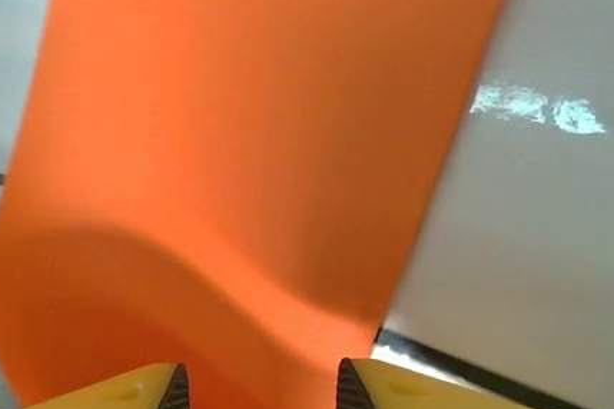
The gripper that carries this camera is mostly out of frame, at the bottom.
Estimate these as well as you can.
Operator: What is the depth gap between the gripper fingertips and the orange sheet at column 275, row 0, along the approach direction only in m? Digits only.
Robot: 0.04
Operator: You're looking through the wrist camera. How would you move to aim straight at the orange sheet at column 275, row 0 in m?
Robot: right: 0.00 / up: 0.06
